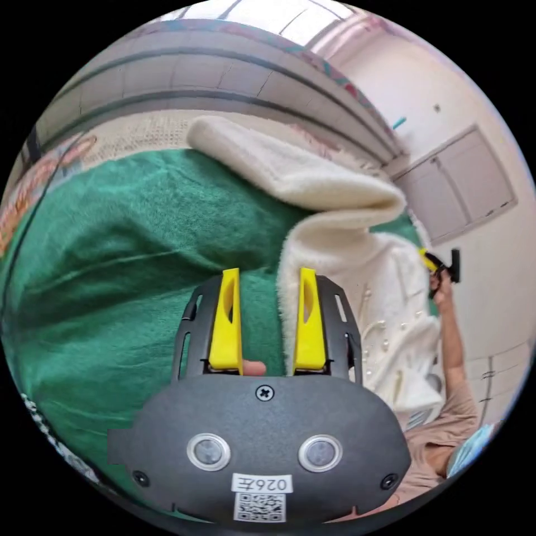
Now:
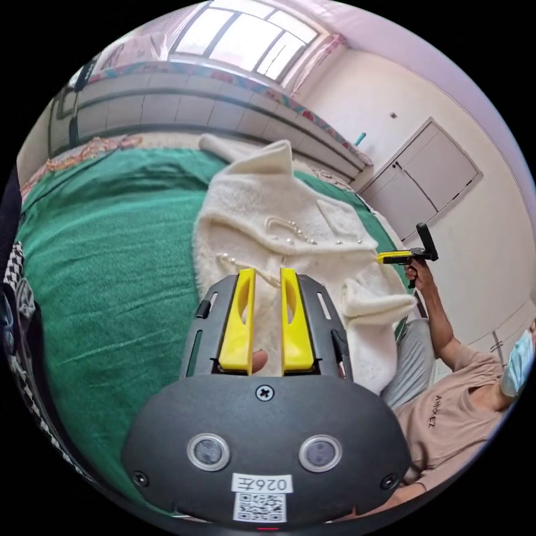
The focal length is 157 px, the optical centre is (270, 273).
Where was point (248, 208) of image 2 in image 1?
hidden
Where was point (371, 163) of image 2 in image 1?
[408, 152]
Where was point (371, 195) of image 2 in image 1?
[403, 184]
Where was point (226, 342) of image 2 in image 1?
moved
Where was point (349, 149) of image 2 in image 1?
[387, 134]
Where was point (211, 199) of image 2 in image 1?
hidden
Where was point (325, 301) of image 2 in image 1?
moved
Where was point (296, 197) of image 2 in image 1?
[369, 271]
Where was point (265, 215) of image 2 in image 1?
hidden
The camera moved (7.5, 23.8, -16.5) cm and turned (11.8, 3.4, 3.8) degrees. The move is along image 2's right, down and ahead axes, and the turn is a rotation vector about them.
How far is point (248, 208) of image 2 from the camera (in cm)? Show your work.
Same point in image 1: hidden, so can't triangulate
Estimated depth ≈ 28.1 cm
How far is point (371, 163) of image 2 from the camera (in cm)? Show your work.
Same point in image 1: (408, 152)
Lens distortion: too large to triangulate
Estimated depth ≈ 168.9 cm
